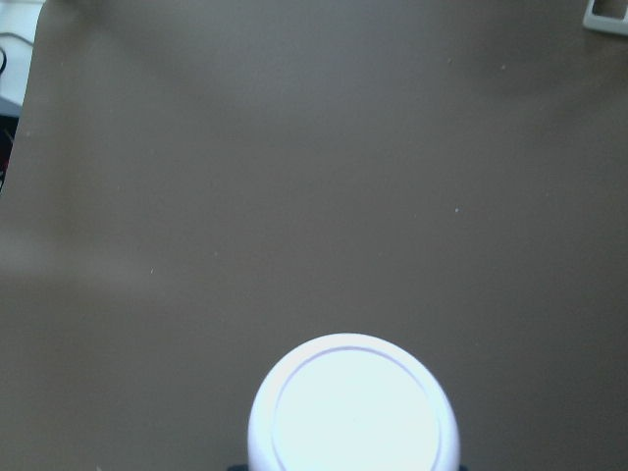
(1) So how far away from us is the spot at (x=566, y=115) in this picture?
Options: 15 in | 7 in
Solution: 15 in
(2) The spot at (x=232, y=429) is how far from the camera?
Options: 16 in | 26 in
Solution: 16 in
(3) distance camera the spot at (x=248, y=415)
Options: 10 in | 35 in | 23 in | 16 in
Solution: 16 in
(4) Camera-wise, the spot at (x=437, y=104) or the spot at (x=129, y=175), which is closer?
Options: the spot at (x=129, y=175) | the spot at (x=437, y=104)
Solution: the spot at (x=437, y=104)
